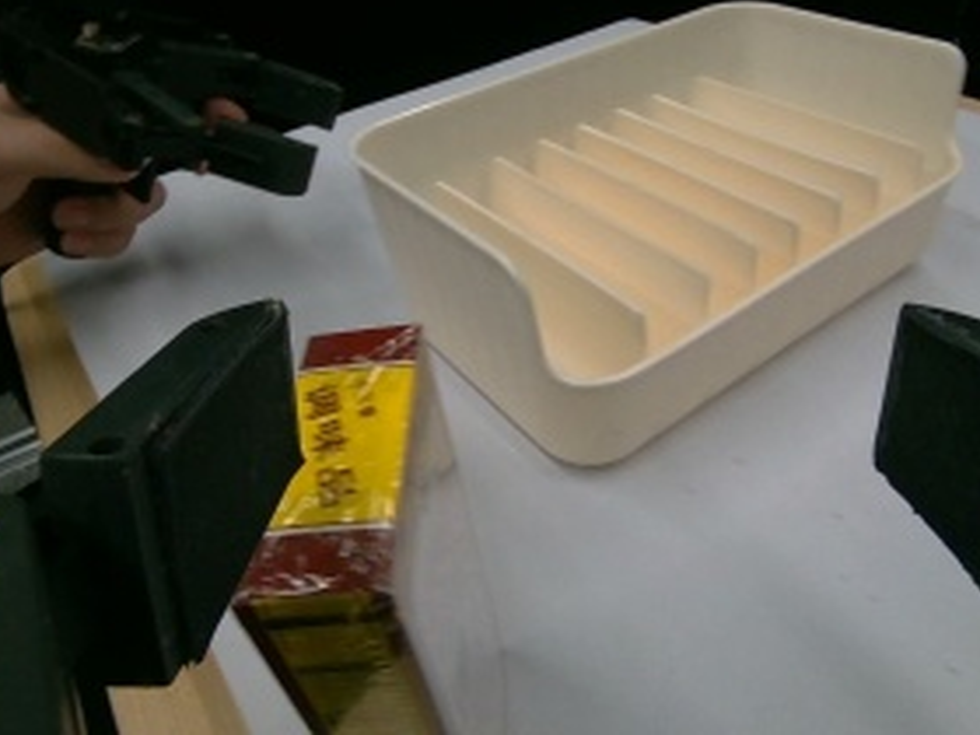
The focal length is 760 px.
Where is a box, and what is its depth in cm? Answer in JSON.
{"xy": [659, 201], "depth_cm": 29.5}
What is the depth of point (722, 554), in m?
0.242
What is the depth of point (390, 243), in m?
0.300
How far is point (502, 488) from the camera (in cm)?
27.0
